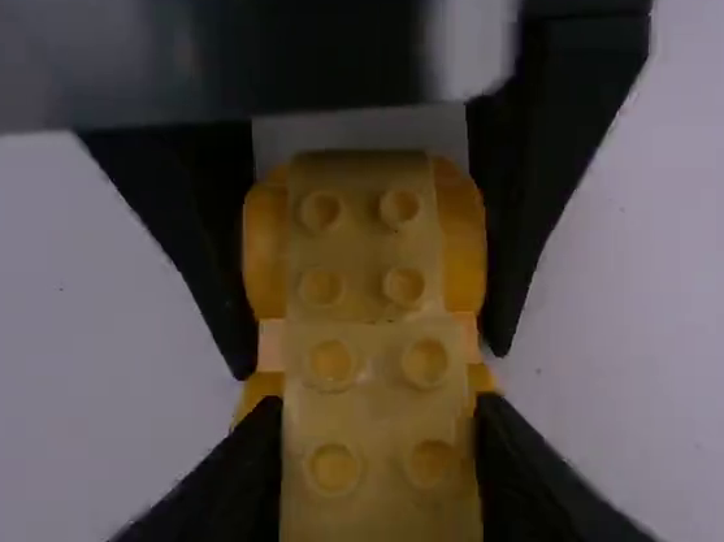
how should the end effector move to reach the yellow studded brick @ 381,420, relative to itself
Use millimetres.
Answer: 1mm to the left, 10mm up, 9mm back
